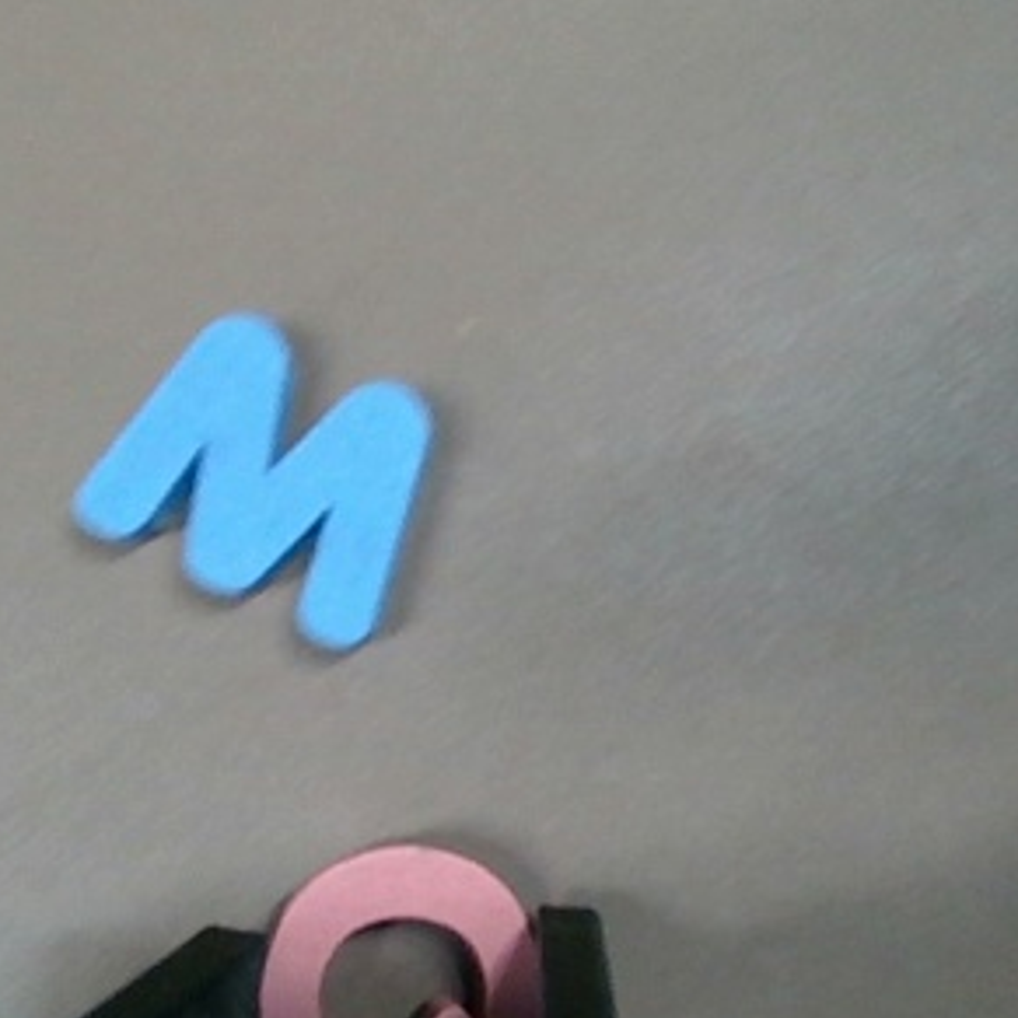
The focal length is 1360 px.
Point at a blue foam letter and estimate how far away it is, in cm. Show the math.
Location: (201, 446)
Opposite edges: (140, 410), (405, 536)
Size in the image = √((405 - 140)² + (536 - 410)²) = 293 px
Real size ≈ 3.5 cm
Depth = focal length × real size / size in the image = 1360 × 3.5 / 293 = 16.2 cm
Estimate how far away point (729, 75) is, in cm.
17.8
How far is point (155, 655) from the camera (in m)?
0.165
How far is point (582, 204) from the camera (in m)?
0.175
